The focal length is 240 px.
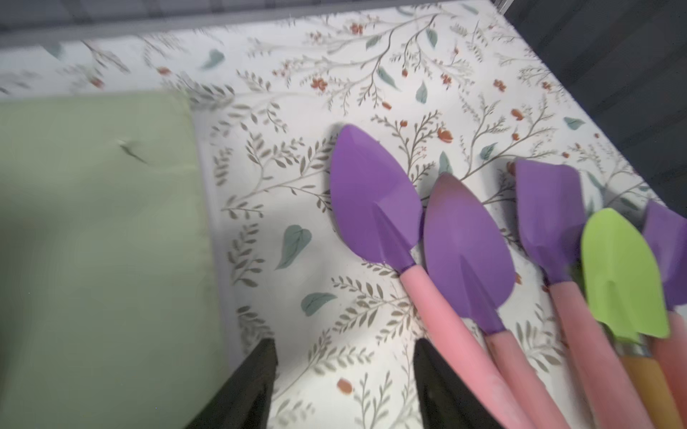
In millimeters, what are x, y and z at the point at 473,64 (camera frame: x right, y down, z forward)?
(152, -163, 281)

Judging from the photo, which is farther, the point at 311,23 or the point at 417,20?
the point at 417,20

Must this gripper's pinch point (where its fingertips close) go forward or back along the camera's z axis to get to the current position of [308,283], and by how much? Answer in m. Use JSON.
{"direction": "forward", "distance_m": 0.063}

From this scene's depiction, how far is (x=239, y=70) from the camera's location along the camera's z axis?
8.15 inches

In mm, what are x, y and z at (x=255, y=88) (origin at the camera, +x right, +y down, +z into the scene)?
(-74, -99, 204)

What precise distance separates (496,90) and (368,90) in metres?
0.157

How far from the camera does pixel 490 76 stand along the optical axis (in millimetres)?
280

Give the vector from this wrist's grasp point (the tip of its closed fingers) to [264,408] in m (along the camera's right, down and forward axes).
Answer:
(-0.027, 0.013, -0.012)

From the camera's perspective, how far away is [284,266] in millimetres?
159

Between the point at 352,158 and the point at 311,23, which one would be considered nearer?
the point at 352,158

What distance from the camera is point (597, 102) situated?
336mm

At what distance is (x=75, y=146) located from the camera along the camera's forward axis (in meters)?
0.116

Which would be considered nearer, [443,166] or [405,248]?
[405,248]

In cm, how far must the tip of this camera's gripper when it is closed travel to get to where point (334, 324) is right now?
6.0

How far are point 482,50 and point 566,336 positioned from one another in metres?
0.297

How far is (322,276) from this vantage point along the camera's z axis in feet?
0.531

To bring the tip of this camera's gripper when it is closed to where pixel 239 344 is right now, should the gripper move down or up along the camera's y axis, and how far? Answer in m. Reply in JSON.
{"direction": "down", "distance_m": 0.020}

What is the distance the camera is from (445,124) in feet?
0.777

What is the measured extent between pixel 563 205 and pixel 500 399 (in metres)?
0.165

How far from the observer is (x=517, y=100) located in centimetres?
27.5

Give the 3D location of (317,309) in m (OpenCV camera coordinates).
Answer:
(-0.017, 0.057, 0.154)

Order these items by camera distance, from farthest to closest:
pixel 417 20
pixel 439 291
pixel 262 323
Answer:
pixel 417 20 → pixel 439 291 → pixel 262 323

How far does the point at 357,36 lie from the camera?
25.5cm

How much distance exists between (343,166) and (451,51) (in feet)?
0.706

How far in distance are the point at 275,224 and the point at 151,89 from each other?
139 mm

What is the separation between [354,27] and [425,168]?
0.169 m

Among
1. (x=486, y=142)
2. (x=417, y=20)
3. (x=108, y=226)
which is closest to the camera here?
(x=108, y=226)
